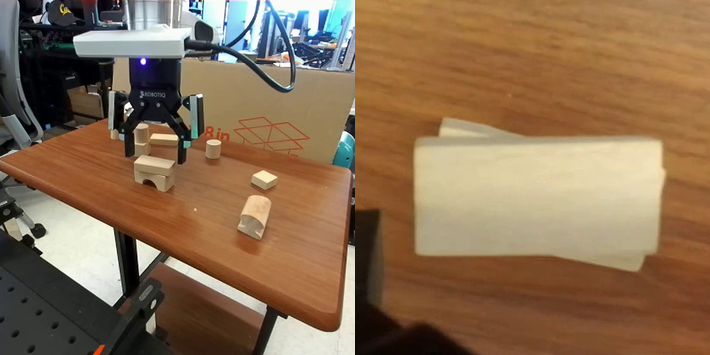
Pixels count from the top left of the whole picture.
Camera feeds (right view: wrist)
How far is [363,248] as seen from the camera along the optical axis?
0.129 metres

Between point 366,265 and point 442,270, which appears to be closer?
point 366,265

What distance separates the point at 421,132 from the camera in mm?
202

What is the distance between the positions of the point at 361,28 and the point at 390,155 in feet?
0.136

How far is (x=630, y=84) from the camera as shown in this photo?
0.671 ft

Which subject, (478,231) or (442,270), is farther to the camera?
(442,270)

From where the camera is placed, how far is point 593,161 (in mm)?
178

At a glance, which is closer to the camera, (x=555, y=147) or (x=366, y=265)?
(x=366, y=265)

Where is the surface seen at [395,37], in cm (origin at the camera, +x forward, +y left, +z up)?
(19.5, 4.3, 4.4)

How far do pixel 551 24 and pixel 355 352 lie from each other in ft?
0.438

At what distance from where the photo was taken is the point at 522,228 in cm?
17.9

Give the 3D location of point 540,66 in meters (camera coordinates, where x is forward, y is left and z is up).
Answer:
(0.201, -0.002, 0.035)

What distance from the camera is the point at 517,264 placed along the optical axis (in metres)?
0.213

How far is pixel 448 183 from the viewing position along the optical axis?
17.5 cm

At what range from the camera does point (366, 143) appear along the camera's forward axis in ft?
0.660

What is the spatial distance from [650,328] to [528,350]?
41 millimetres
